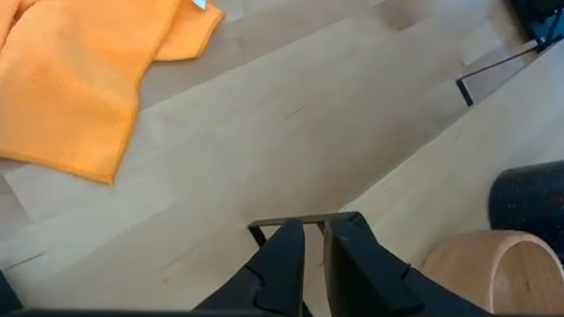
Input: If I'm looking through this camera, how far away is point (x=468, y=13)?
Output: about 64.4 cm
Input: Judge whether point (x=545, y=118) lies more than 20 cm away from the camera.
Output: yes
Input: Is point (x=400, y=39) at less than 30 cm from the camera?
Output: no
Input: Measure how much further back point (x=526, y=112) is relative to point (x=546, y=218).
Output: about 10.0 cm
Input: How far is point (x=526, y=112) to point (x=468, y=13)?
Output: about 30.4 cm
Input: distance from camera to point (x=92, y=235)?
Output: about 34.0 cm
